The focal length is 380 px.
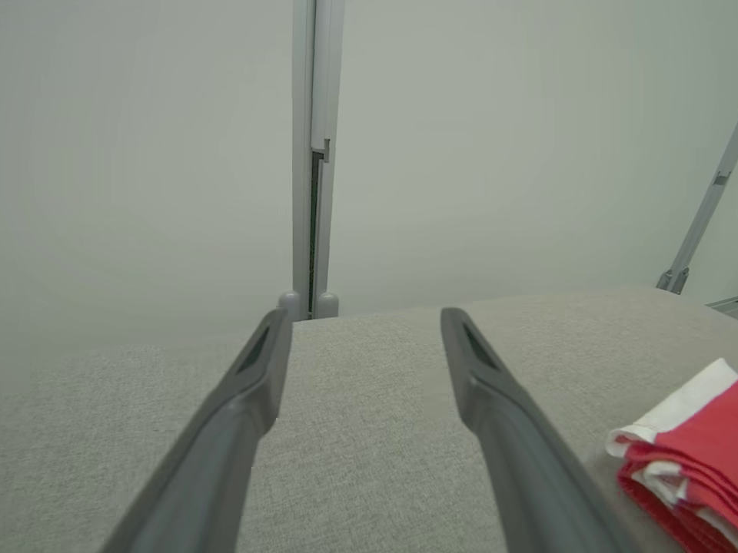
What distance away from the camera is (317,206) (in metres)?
0.626

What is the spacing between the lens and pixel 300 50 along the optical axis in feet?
1.722

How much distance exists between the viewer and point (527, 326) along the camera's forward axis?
1.300ft

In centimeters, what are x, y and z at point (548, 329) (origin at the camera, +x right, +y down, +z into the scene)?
(19.1, 5.6, 39.4)

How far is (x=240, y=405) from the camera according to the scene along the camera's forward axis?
70 mm

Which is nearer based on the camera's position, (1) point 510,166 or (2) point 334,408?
(2) point 334,408

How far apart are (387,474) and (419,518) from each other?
0.096 feet

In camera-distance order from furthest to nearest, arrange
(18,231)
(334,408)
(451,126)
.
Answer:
1. (451,126)
2. (18,231)
3. (334,408)

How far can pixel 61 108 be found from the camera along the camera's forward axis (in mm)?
457

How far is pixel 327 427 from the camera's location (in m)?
0.238

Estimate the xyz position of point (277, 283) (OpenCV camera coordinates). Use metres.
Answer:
(-0.161, 0.011, 0.665)

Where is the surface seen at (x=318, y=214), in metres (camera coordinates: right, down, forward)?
(-0.083, -0.102, 0.629)

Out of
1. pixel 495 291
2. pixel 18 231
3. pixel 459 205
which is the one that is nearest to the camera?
pixel 18 231

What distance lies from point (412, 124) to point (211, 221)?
1.142 ft

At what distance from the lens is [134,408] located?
0.800 feet

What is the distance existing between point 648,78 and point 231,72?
0.774 metres

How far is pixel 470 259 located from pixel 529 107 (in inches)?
11.58

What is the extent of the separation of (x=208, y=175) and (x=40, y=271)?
27.1 cm

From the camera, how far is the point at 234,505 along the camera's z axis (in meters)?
0.064

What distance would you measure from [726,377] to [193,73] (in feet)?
2.066

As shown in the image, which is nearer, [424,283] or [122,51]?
[122,51]

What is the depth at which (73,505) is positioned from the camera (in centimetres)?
17.8
